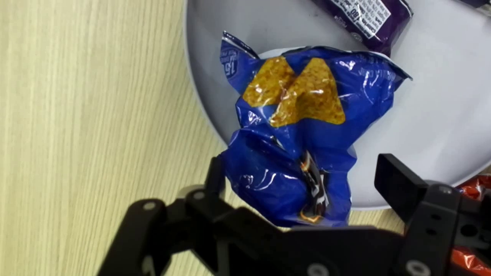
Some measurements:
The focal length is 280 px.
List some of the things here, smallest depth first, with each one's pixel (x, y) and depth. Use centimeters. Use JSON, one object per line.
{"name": "blue chip bag", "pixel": [300, 112], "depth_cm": 15.1}
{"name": "purple snack wrapper", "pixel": [378, 24], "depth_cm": 17.2}
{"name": "white round plate", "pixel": [438, 124], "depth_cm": 21.9}

